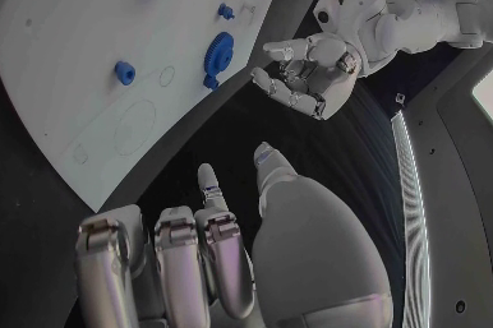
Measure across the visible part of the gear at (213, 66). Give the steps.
Real size ≈ 7.6 cm
Opposite edges: (204, 85), (229, 35)
Size in pixels = sqrt((229 - 204)^2 + (85 - 35)^2) = 56 px
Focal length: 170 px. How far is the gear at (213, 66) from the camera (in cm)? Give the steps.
Depth = focal length * real size / size in pixels = 170 * 7.6 / 56 = 23.1 cm
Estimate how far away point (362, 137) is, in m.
1.511
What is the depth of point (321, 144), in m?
1.089
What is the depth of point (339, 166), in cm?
111.4
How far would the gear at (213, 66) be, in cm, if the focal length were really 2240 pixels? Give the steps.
Depth = focal length * real size / size in pixels = 2240 * 7.6 / 56 = 304.0 cm
